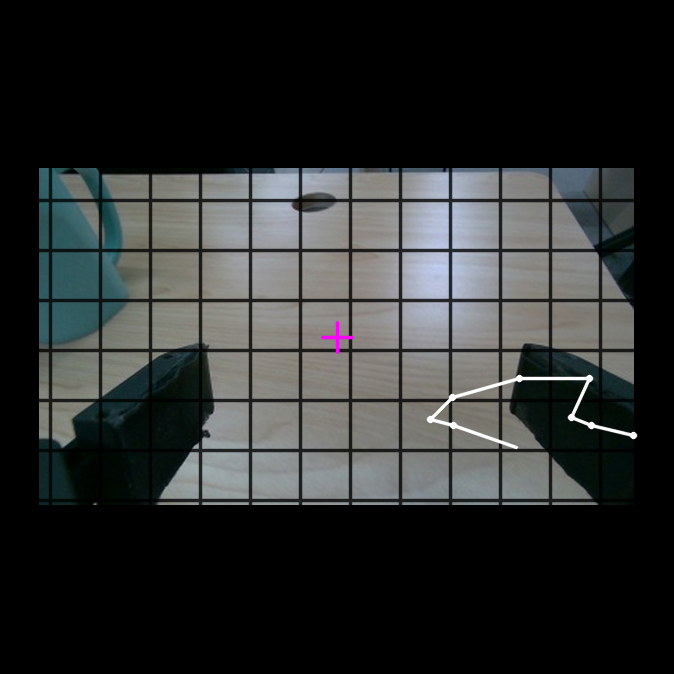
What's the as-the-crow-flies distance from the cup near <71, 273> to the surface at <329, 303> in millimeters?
169 millimetres

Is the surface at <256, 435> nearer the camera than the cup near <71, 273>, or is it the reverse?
The surface at <256, 435>

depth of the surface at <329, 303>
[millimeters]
222 millimetres

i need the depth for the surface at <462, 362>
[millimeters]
178 millimetres

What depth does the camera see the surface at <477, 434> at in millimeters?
148 millimetres

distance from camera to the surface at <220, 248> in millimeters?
287 millimetres

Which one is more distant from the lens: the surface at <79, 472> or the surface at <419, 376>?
The surface at <419, 376>

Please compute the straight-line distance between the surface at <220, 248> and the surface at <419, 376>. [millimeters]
220 millimetres

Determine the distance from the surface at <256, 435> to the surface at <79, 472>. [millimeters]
109 millimetres

